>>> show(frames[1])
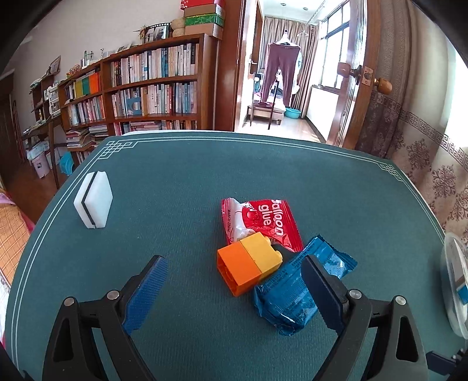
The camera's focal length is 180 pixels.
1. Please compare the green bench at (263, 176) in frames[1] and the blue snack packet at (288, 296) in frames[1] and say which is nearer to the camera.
the blue snack packet
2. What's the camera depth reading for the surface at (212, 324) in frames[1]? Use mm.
115 millimeters
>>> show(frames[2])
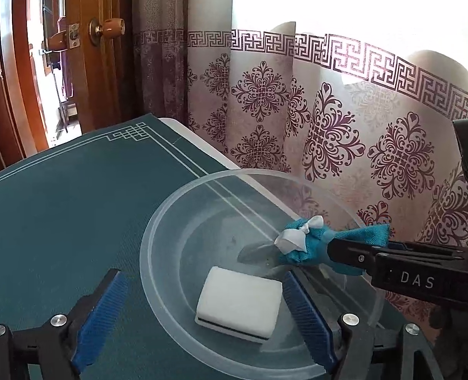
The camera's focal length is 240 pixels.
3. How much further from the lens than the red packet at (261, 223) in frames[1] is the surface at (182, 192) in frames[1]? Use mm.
60 millimeters
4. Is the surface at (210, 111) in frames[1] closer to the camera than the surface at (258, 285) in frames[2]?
no
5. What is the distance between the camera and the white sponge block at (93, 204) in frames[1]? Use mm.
143 millimeters
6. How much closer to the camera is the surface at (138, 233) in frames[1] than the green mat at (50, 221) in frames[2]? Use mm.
57 millimeters
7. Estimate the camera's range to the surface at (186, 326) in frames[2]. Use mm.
137 millimeters
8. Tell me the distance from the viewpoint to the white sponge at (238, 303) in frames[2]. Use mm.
158 millimeters
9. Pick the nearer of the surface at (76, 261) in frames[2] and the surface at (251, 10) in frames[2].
the surface at (76, 261) in frames[2]
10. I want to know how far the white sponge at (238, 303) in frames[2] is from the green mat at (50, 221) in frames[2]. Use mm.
241 millimeters
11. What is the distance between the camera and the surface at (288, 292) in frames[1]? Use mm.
117 millimeters
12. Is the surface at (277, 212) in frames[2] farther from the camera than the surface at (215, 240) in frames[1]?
yes
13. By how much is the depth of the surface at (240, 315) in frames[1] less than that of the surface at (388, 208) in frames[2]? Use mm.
225 millimeters
